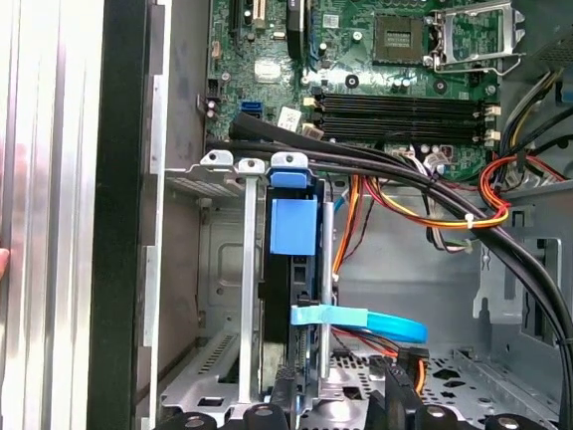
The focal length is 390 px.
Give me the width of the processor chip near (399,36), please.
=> 0.042 metres.
